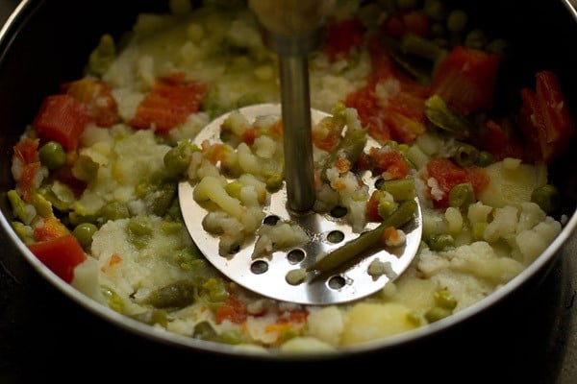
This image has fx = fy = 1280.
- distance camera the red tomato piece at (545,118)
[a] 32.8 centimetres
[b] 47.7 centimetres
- [b]
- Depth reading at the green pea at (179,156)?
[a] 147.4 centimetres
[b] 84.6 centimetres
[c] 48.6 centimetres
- [c]
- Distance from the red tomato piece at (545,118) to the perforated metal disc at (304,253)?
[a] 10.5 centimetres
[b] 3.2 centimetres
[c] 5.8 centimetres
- [a]
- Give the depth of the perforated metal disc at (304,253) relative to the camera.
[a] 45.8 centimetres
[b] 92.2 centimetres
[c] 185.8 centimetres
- [a]
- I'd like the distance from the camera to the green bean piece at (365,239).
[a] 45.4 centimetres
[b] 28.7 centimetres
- [a]
